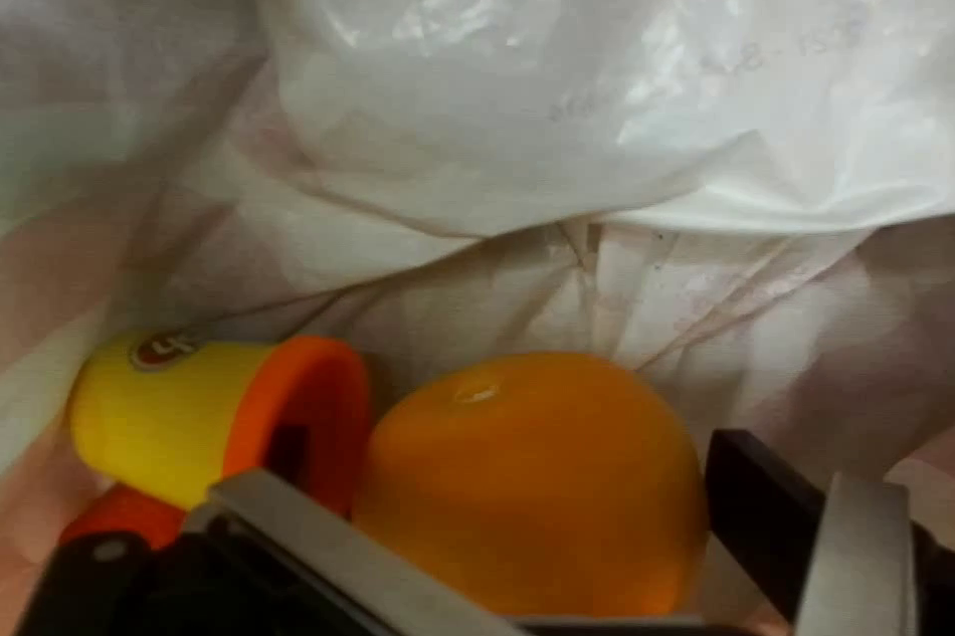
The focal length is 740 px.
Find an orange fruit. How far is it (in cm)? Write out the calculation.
Location: (531, 489)
Opposite edges: (363, 481), (702, 485)
Size in the image = sqrt((702 - 363)^2 + (485 - 481)^2) = 339 px
Physical size: about 7.0 cm
Distance from the camera = focal length * physical size / size in the image = 740 * 7.0 / 339 = 15.3 cm
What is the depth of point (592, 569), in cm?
13.6
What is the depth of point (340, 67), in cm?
16.1
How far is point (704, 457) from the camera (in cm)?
20.4
